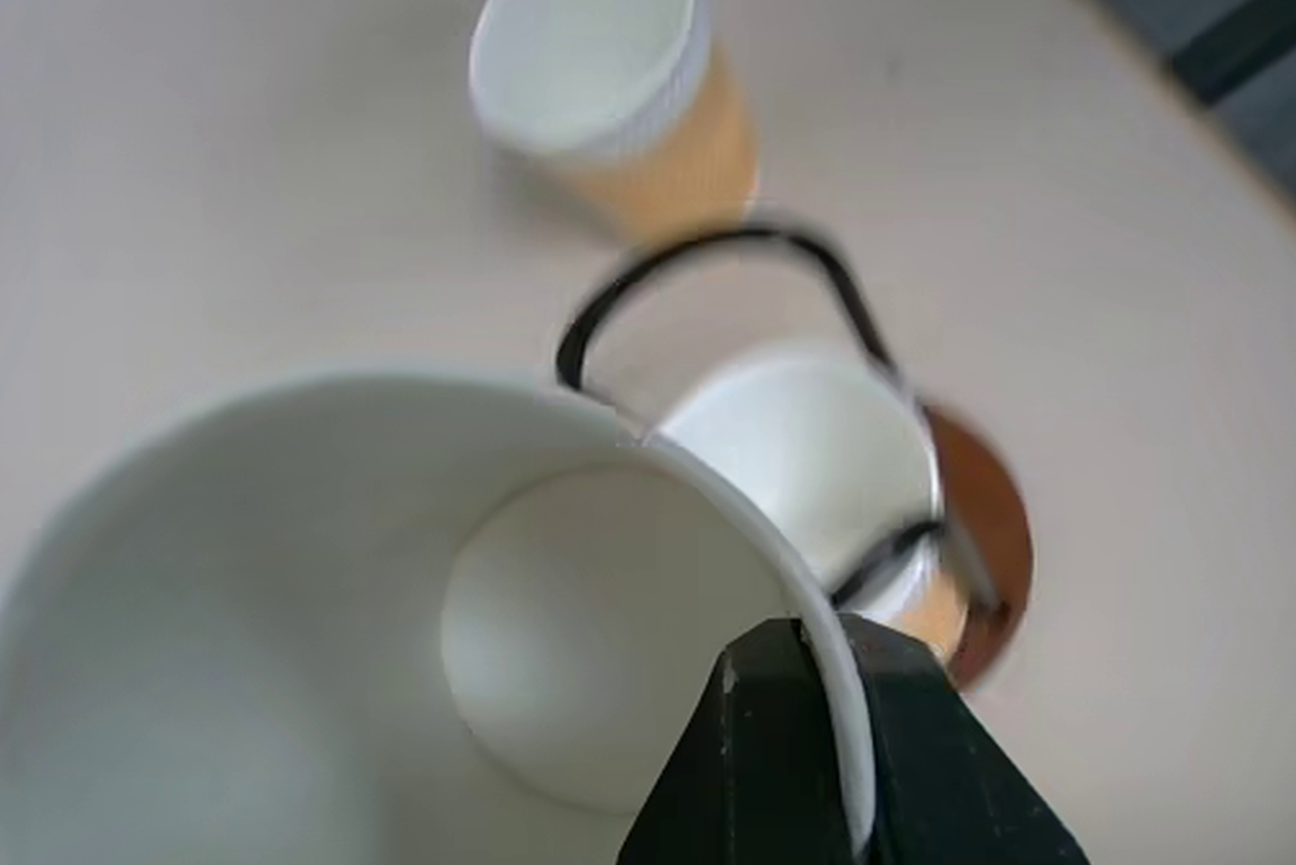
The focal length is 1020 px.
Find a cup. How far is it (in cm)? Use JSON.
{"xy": [660, 96], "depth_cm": 28.1}
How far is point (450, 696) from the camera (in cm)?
13.9
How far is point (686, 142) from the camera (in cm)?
30.4
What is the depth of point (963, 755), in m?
0.068
